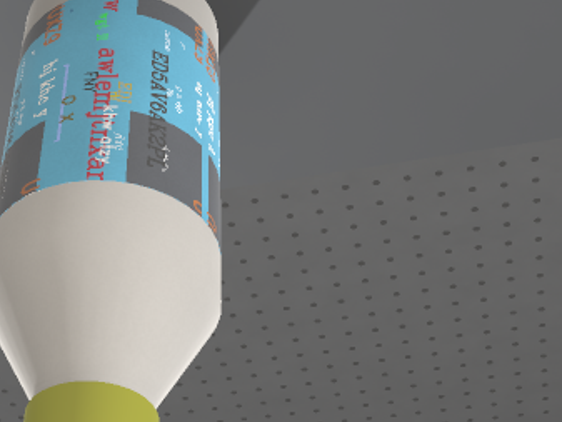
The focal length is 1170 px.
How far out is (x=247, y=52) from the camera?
355 millimetres

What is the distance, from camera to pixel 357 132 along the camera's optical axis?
383 millimetres

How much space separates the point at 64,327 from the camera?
256 mm

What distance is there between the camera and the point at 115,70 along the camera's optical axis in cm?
29.5

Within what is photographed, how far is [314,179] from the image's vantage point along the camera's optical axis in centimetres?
156.8

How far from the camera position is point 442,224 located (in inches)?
64.84

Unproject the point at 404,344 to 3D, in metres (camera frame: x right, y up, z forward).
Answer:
(0.189, -0.206, 1.857)

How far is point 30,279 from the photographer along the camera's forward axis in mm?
260

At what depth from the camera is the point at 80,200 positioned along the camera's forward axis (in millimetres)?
265
